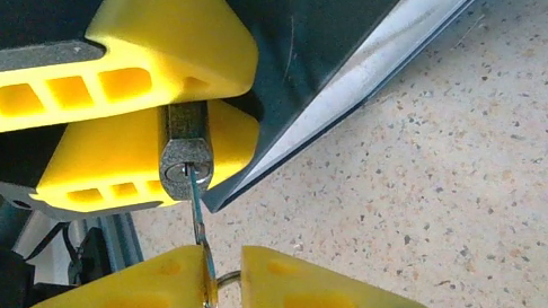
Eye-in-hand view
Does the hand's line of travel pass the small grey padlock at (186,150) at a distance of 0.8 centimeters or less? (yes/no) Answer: no
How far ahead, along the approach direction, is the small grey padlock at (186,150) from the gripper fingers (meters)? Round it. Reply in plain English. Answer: Depth-wise, along the approach, the small grey padlock at (186,150) lies in front of the fingers by 0.02 meters.
